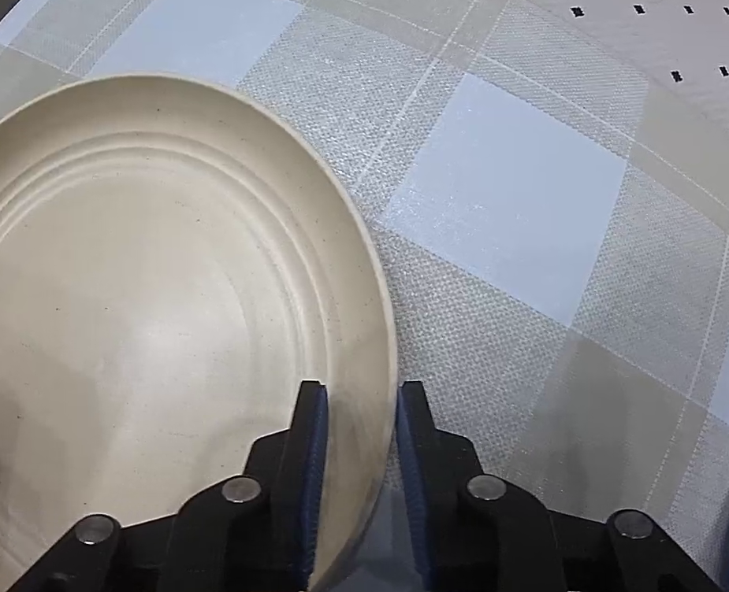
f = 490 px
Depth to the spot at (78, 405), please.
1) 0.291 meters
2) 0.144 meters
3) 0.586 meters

2

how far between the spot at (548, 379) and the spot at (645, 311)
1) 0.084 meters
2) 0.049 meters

2

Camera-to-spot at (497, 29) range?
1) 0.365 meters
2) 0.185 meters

2

